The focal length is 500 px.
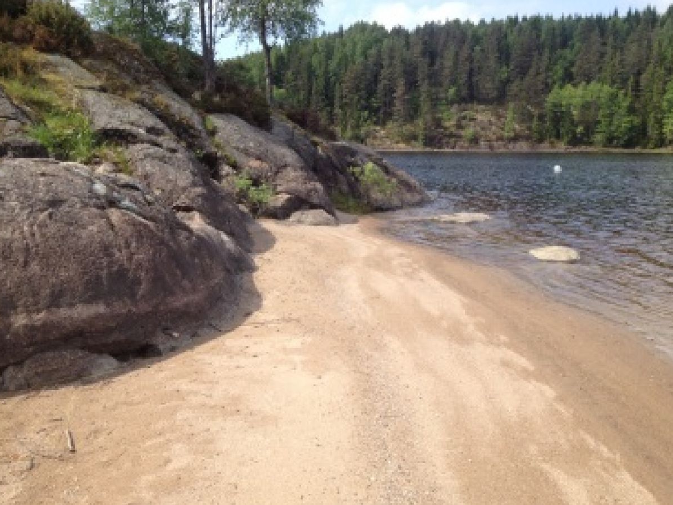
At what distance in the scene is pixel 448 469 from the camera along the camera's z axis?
537 centimetres

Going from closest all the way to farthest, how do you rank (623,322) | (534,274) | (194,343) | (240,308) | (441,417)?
1. (441,417)
2. (194,343)
3. (240,308)
4. (623,322)
5. (534,274)

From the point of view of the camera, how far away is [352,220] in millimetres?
22196

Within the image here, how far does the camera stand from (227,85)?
82.1ft

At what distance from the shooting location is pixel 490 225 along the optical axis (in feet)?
74.6

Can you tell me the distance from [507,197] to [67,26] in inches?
1040

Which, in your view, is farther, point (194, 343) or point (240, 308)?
point (240, 308)

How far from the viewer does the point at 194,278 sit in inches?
327

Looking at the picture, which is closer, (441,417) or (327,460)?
(327,460)

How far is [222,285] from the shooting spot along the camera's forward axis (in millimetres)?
9193

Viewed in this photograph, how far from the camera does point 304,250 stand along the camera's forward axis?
45.5ft

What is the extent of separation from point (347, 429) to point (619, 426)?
3661mm

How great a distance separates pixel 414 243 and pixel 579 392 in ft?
37.7

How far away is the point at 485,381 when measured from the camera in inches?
289

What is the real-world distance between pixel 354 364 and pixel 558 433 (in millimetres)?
2837

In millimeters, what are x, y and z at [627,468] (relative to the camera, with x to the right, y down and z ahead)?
(3320, 2462, 5710)

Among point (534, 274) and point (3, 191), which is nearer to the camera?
point (3, 191)

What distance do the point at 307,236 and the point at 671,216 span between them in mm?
19998

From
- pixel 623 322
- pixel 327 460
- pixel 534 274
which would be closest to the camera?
pixel 327 460

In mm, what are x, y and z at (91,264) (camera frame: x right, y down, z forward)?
(-3293, 154, 6810)

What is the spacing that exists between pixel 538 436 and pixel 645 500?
48.2 inches

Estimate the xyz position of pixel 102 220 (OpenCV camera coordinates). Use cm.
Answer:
(-339, -46, 734)

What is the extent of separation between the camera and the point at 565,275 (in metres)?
14.3
